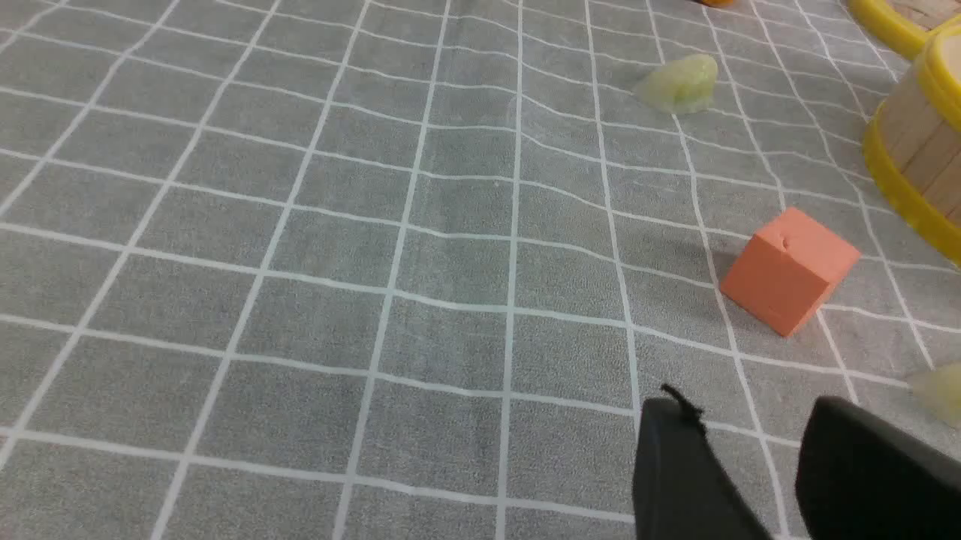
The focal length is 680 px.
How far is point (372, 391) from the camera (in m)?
0.227
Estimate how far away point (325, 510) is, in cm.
19.6
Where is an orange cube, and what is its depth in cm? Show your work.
Position in the image: (787, 270)
Opposite edges: (755, 317), (821, 225)
Span in pixels = √((821 − 755)² + (317 − 225)²) = 113 px
Actual span ≈ 4.7 cm
Depth = focal length × actual span ÷ span in pixels = 680 × 4.7 ÷ 113 = 28.3 cm
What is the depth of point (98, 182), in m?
0.265
